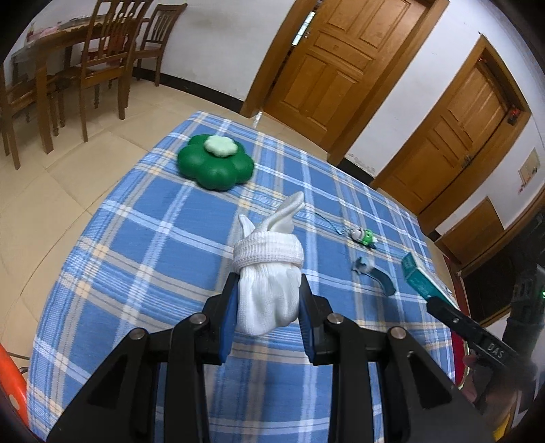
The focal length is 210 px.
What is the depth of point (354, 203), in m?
0.344
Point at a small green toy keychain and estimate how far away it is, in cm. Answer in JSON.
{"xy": [362, 234], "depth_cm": 26.9}
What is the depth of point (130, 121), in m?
1.091
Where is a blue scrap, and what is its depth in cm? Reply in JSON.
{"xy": [374, 272], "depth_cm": 24.0}
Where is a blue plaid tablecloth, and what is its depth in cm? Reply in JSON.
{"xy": [153, 245], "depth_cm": 16.1}
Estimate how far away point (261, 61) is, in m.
1.305
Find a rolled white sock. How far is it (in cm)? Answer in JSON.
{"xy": [268, 272], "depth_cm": 10.2}
